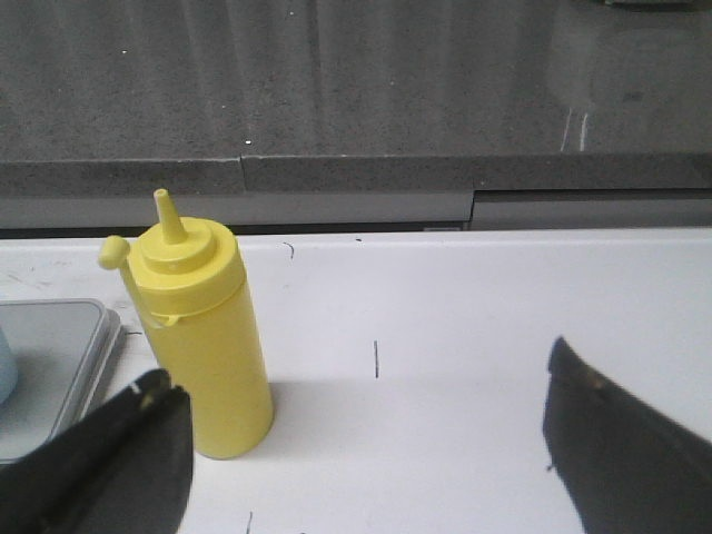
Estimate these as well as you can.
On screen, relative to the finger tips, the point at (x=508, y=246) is higher.
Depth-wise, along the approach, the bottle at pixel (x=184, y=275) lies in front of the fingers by 6.3 in.
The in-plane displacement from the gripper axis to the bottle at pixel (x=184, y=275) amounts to 3.5 in left and 1.5 in down.
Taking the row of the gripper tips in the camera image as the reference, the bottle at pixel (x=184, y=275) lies above it.
